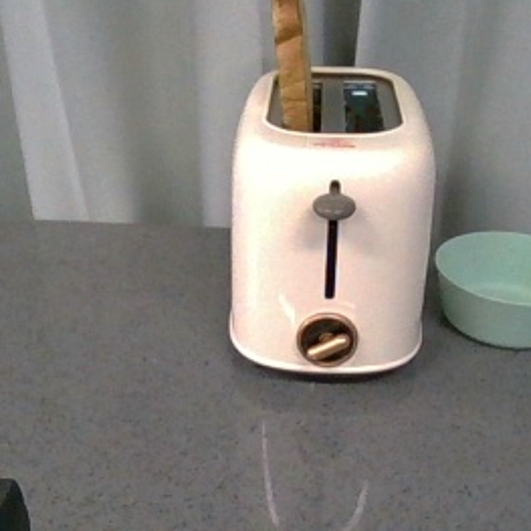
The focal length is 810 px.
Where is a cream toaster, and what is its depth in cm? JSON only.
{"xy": [332, 202], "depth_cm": 45.4}
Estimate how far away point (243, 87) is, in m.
0.69
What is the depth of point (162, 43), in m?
0.70
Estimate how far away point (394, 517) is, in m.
0.45
